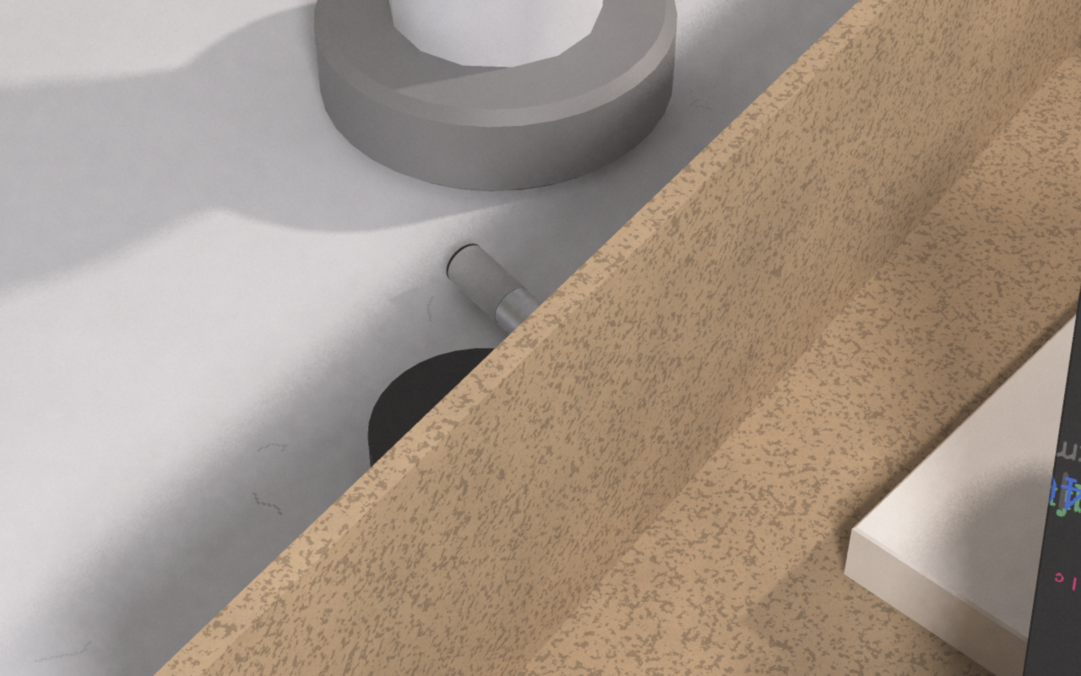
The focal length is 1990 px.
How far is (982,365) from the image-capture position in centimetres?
60.7

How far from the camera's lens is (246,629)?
0.39 m

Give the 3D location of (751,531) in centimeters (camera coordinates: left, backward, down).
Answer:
(-6.0, -56.1, 5.5)

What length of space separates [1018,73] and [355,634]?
34.9 centimetres

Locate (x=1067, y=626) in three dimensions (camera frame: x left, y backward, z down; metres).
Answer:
(-0.113, -0.425, 0.062)

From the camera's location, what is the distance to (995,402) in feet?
1.86

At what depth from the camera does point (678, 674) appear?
527 mm

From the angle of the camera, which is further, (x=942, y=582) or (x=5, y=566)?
(x=5, y=566)

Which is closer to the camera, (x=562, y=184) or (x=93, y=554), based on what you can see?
(x=93, y=554)

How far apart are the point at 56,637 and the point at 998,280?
0.31 meters

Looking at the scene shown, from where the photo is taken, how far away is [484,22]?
64.7 cm

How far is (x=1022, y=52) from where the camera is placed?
666 mm

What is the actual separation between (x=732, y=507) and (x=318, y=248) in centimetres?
17.0

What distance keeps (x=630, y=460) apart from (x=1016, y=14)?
0.22 meters

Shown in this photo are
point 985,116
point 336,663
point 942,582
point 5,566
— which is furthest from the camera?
point 985,116

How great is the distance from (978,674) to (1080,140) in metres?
0.23

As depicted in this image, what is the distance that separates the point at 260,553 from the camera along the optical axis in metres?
0.56

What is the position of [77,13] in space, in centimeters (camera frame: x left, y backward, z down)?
(17.3, -74.0, -12.1)

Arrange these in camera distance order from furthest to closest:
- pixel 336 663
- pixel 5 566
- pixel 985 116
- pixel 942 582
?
pixel 985 116, pixel 5 566, pixel 942 582, pixel 336 663

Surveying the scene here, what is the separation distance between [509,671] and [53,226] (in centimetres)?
23.9

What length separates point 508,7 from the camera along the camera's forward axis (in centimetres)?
64.2

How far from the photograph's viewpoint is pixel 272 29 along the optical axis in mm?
732

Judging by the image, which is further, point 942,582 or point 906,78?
point 906,78
